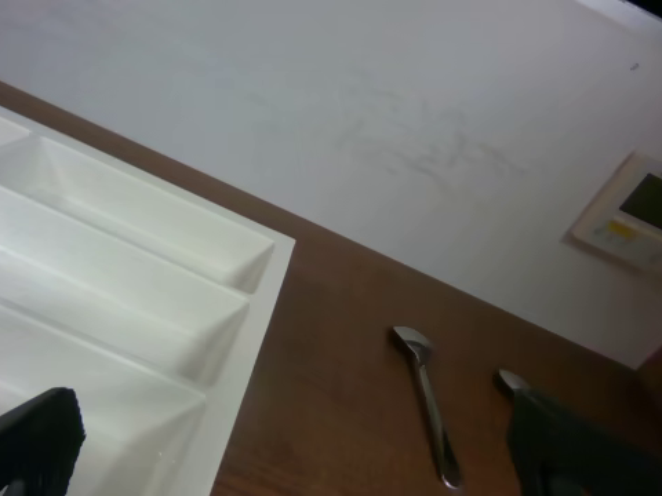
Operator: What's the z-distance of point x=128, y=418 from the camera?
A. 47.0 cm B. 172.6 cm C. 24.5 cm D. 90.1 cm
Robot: C.
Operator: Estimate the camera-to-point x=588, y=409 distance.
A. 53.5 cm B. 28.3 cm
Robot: A.
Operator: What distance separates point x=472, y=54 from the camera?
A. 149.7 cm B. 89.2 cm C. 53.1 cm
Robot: C.
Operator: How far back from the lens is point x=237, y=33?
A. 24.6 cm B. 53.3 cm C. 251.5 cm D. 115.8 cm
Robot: B.
